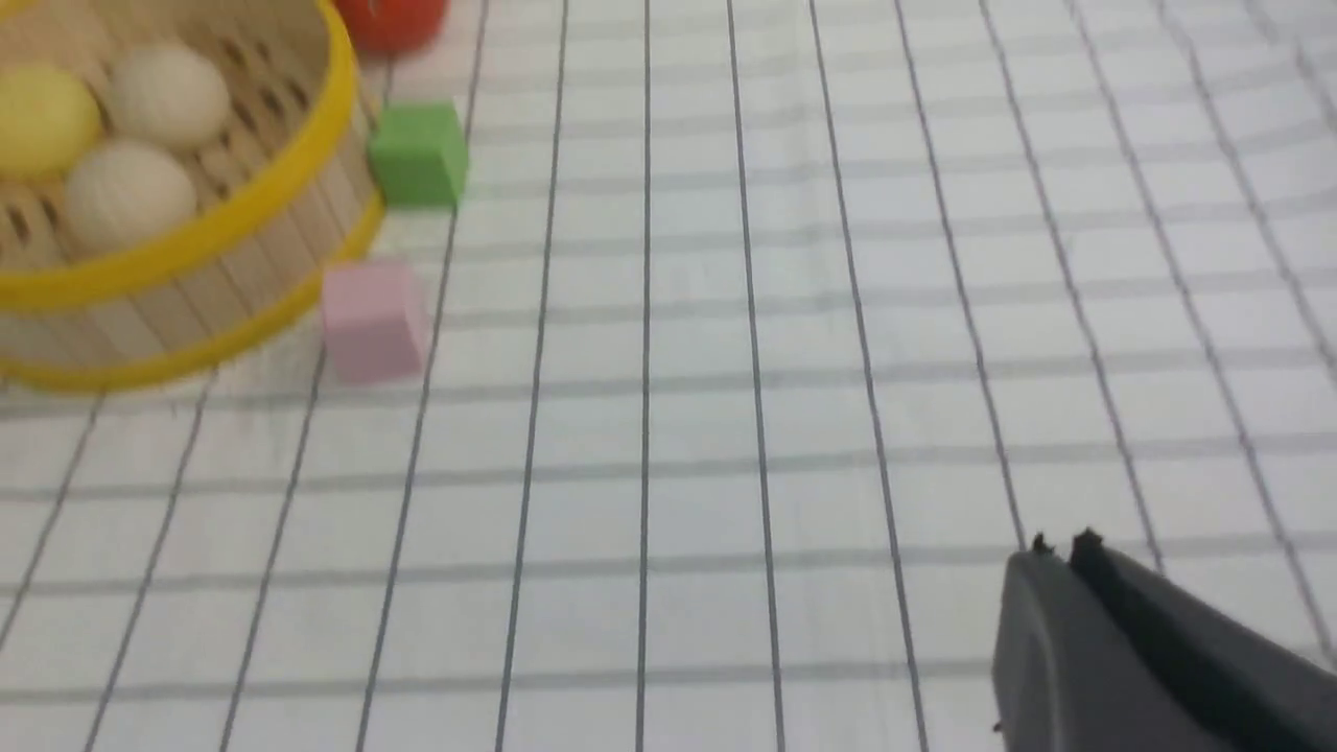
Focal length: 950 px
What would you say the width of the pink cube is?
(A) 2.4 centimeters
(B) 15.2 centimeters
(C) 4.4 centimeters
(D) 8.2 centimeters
C
